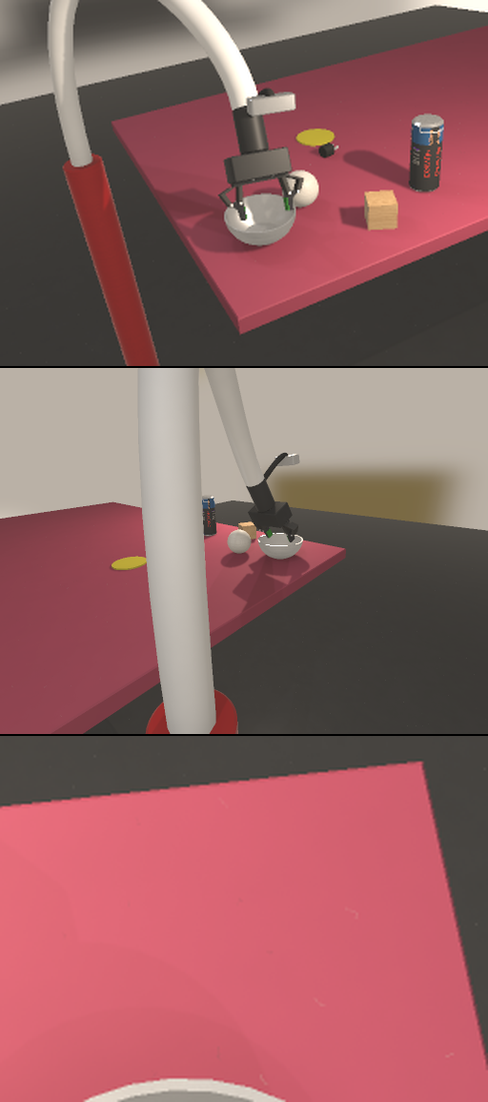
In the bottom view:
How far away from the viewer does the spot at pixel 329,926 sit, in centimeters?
25.2 cm

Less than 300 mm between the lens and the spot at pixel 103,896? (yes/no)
Yes

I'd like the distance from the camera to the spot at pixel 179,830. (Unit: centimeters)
25.1 cm

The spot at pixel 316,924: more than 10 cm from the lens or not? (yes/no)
Yes

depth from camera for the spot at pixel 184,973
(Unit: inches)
9.3 in

